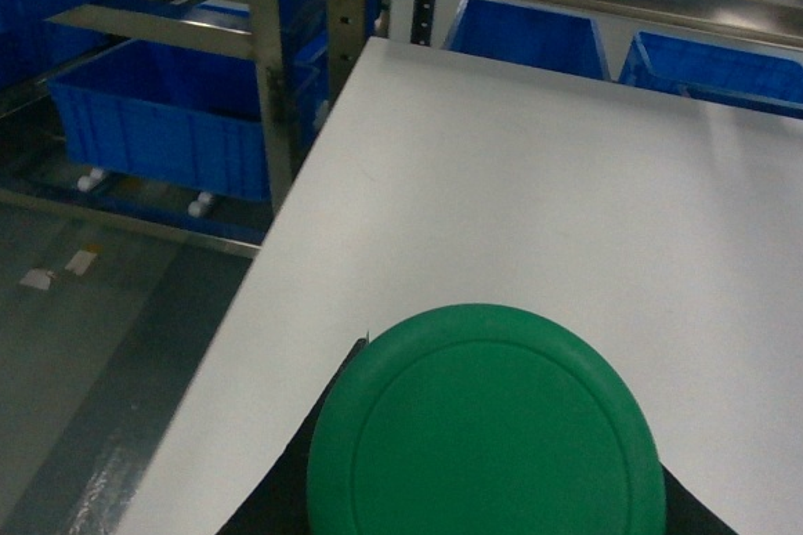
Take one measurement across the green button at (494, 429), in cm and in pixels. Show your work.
True span ~ 3.9 cm
Endpoints: (315, 429), (648, 429)
Apparent span = 648 - 315 = 333 px
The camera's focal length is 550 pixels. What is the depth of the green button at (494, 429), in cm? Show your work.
Distance from the camera = focal length * true span / apparent span = 550 * 3.9 / 333 = 6.4 cm
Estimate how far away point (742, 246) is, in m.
0.41
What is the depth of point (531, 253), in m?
0.39
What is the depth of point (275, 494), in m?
0.06
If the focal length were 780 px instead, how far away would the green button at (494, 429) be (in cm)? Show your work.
Distance from the camera = focal length * true span / apparent span = 780 * 3.9 / 333 = 9.1 cm
